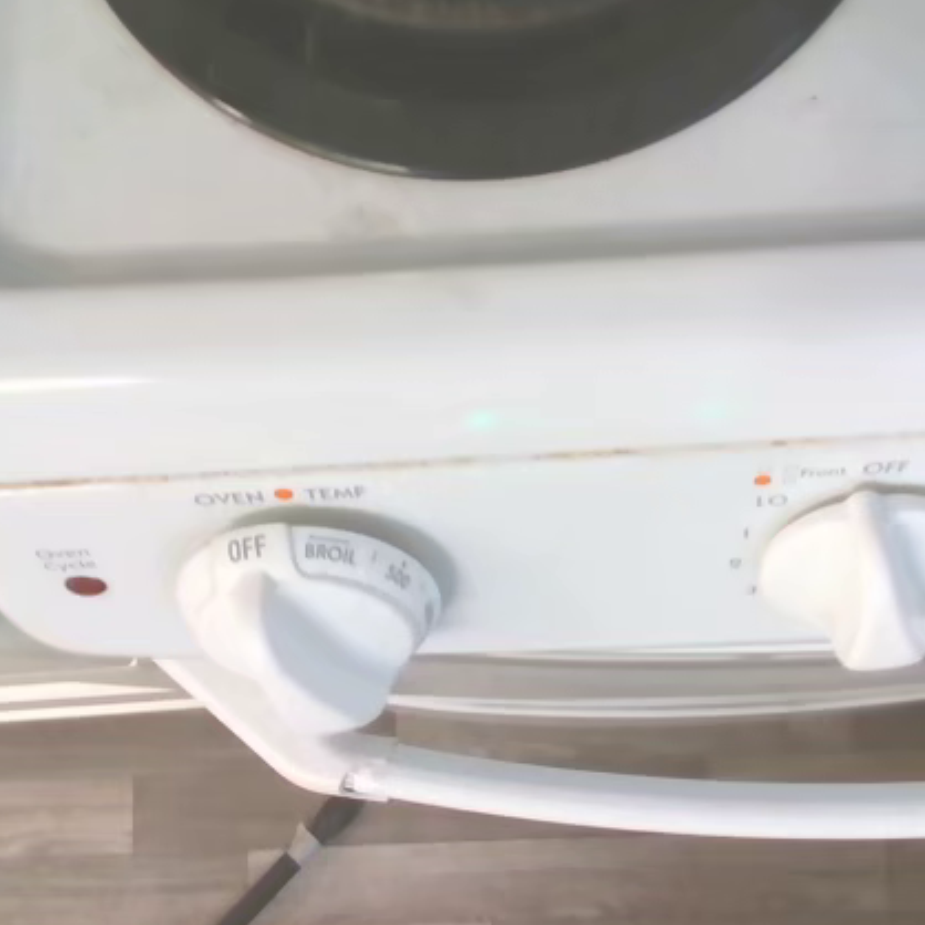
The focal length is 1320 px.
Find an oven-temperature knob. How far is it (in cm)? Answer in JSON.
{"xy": [310, 600], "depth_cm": 29.4}
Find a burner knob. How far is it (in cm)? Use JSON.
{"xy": [875, 580], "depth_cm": 28.7}
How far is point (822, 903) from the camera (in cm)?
117.4
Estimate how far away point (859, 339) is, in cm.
26.0
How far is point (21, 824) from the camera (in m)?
1.218
